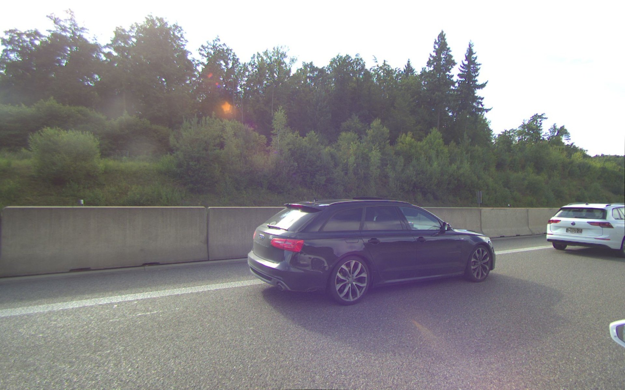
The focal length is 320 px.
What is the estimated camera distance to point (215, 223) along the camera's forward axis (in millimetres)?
7476

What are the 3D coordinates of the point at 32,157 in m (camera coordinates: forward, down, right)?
(23.32, -2.80, -20.59)

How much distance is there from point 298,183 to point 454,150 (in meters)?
31.8

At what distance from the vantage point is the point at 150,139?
115ft

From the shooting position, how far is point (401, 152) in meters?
47.3

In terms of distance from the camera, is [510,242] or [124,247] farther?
[510,242]

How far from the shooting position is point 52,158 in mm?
22549

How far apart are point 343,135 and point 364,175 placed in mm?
10545

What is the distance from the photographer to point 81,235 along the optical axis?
6155 millimetres

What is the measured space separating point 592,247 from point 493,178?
5056 cm

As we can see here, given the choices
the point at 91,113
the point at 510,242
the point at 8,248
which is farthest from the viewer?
the point at 91,113

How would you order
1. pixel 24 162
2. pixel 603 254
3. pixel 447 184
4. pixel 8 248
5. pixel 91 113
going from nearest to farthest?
pixel 8 248 → pixel 603 254 → pixel 24 162 → pixel 91 113 → pixel 447 184

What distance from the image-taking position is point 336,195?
3425 centimetres

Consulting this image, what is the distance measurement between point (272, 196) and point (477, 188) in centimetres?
3462

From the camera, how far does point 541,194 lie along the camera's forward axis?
2301 inches

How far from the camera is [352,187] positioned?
122 ft

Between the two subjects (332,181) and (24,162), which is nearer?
(24,162)

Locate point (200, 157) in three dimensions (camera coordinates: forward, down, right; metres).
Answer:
(27.44, -3.32, -9.82)

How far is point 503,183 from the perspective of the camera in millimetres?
57081

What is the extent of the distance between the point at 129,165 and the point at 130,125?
8383mm

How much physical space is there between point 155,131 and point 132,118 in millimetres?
2543

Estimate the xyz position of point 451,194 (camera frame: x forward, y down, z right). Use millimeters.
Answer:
(46567, -425, 19840)

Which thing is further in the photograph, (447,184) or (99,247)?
(447,184)
